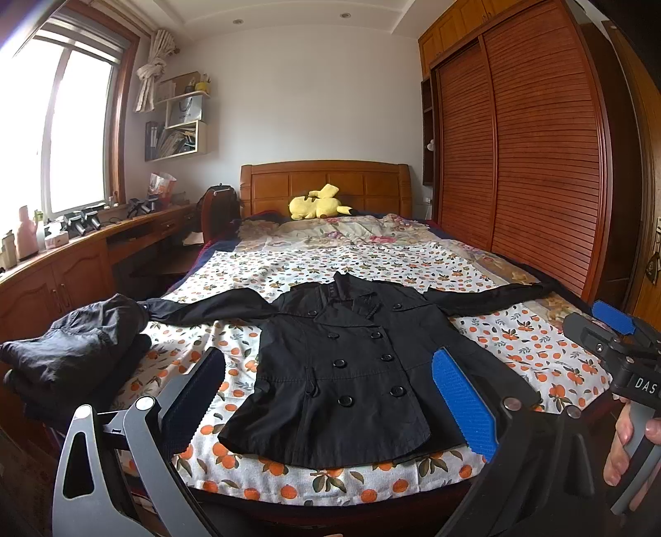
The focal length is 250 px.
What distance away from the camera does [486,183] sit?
47.50 inches

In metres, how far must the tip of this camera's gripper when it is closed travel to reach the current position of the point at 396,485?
0.270

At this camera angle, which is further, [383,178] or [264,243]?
[383,178]

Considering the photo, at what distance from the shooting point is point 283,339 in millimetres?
553

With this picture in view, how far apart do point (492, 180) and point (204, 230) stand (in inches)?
67.17

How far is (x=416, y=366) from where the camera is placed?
17.41 inches

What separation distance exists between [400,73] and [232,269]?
7.742 feet

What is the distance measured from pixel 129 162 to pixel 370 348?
2266 mm

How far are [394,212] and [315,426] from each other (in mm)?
2082

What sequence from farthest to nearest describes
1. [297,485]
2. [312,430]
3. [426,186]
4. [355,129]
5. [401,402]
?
1. [426,186]
2. [355,129]
3. [401,402]
4. [312,430]
5. [297,485]

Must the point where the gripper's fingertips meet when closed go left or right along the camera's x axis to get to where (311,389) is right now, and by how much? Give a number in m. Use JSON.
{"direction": "left", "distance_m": 0.029}

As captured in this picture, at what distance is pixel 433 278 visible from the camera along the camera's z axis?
929mm

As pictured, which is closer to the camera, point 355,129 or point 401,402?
point 401,402

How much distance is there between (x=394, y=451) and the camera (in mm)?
271

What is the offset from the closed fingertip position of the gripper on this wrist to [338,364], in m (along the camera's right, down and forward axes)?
(0.019, 0.135, 0.350)

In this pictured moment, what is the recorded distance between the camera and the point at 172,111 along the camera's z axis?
159.4 cm

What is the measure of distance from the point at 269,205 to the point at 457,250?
1.557 m

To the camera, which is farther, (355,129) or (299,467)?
(355,129)

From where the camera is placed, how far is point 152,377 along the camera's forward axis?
394mm

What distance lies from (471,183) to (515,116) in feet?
1.931

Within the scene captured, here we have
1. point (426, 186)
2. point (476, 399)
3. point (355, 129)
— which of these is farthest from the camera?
point (426, 186)

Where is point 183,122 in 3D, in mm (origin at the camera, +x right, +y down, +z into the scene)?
(-1282, -1372, 1649)

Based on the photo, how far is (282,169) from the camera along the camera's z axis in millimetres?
2033

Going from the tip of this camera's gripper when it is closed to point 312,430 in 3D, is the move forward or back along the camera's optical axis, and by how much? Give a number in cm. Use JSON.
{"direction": "forward", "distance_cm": 19.1}

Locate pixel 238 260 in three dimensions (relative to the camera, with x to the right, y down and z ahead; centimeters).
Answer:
(-45.0, -8.6, 121.4)

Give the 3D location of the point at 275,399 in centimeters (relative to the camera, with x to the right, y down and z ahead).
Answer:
(-9.1, 20.8, 39.5)

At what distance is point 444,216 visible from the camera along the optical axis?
1.782 metres
